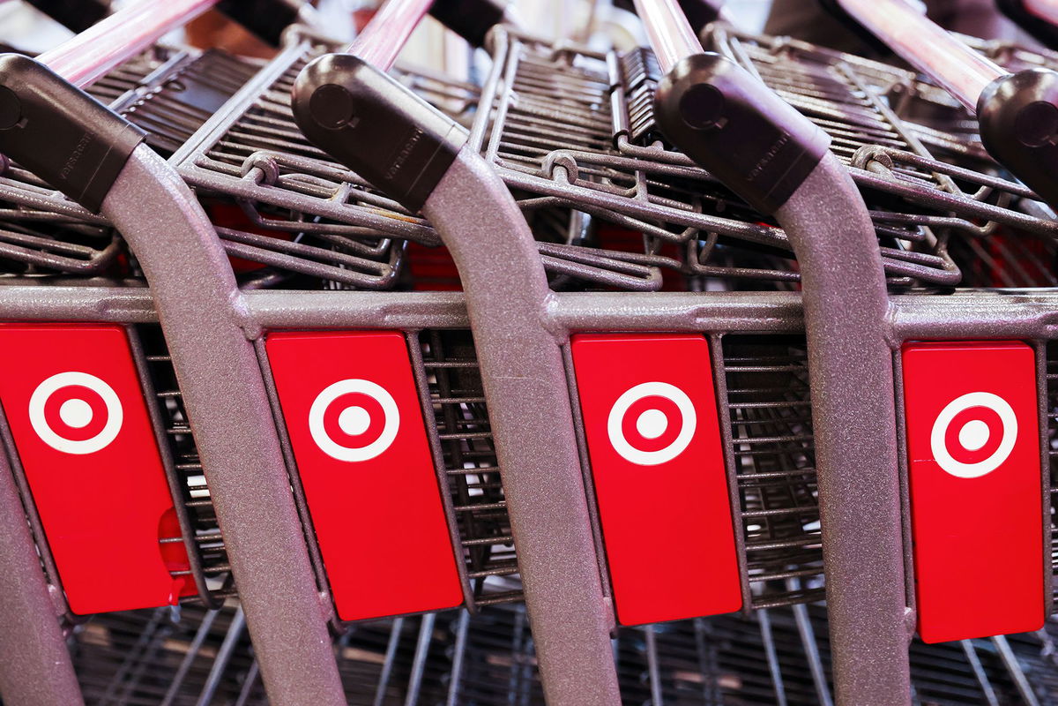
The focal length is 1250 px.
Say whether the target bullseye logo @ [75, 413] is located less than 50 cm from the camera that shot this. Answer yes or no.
no
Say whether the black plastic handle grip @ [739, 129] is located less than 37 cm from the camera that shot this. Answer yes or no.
no
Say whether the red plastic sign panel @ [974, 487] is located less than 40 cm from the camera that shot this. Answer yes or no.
no
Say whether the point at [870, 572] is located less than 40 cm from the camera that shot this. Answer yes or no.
no
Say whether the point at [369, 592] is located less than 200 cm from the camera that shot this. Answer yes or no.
yes
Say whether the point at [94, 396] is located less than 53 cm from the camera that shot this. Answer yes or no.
no
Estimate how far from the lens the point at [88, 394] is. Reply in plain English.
As far as I can tell, the point at [88, 394] is 84.7 cm from the camera.
